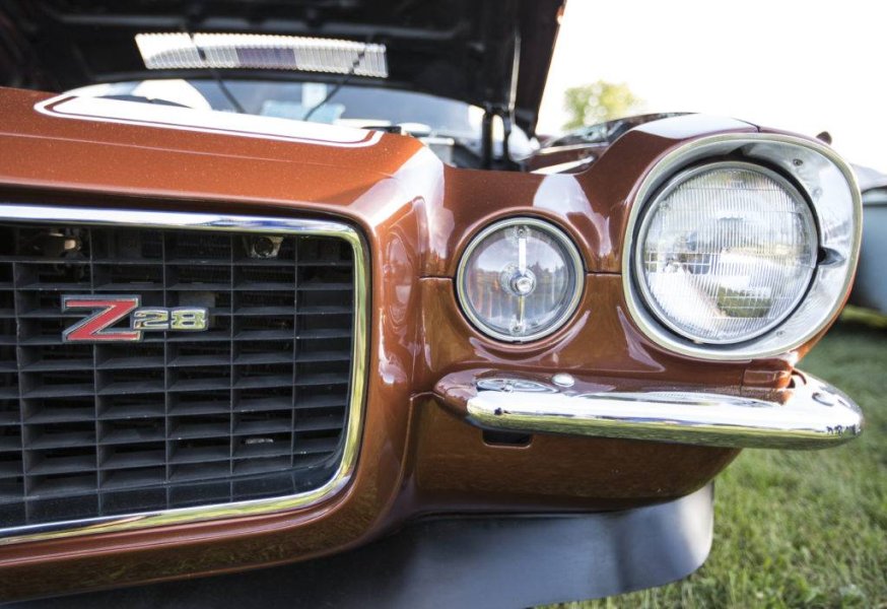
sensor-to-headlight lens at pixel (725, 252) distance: 72.7 centimetres.
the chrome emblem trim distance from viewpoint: 65.8 centimetres.
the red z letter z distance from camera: 65.1 centimetres.
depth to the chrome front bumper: 69.1 centimetres.
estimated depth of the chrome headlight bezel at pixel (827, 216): 71.6 centimetres.
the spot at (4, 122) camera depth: 62.6 centimetres.
